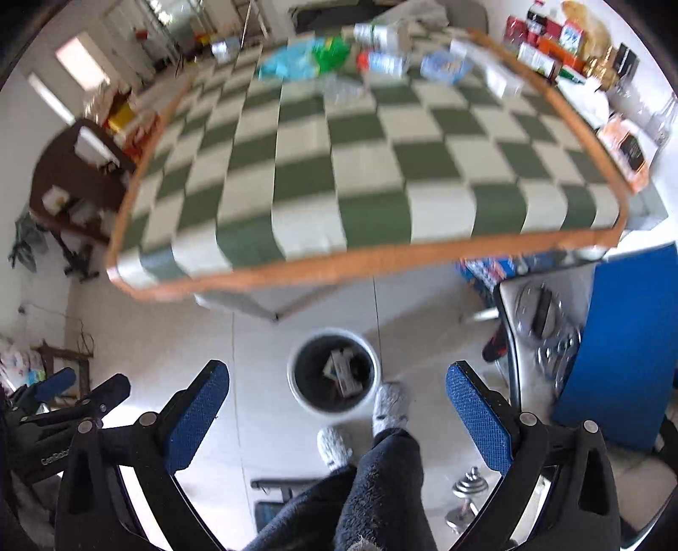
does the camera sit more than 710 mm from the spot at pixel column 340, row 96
no
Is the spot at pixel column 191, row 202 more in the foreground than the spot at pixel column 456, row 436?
yes
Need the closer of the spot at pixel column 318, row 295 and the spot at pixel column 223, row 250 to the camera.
the spot at pixel column 223, row 250
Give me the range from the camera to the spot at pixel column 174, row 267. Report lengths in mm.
roughly 318 mm
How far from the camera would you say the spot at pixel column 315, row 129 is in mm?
roughly 322 mm
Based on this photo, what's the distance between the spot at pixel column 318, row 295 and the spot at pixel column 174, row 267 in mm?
roughly 732 mm
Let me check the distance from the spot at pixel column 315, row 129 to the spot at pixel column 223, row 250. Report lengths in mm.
roughly 210 mm
